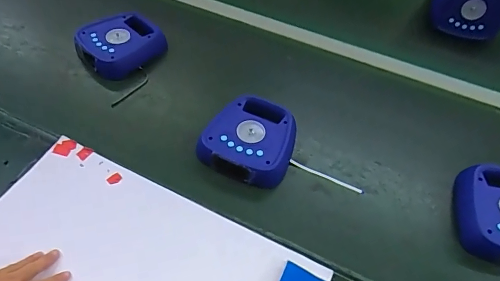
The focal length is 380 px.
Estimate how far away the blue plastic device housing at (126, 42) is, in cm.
84.1
